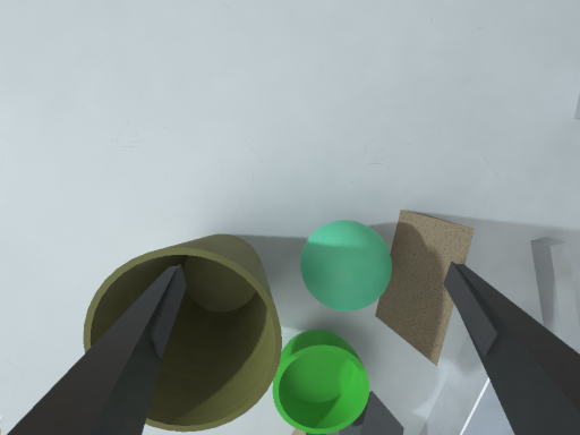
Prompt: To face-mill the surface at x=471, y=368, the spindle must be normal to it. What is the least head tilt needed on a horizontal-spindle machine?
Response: 0 degrees

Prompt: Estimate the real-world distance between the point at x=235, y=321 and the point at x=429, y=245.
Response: 13.6cm

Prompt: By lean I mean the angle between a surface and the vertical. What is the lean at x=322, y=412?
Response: 7 degrees

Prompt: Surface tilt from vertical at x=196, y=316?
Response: 8 degrees

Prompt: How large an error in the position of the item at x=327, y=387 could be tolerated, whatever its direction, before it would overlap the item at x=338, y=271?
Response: 2.6cm

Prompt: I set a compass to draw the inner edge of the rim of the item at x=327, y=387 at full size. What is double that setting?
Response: 5.7cm

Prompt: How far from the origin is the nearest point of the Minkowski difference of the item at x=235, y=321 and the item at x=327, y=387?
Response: 3.2cm

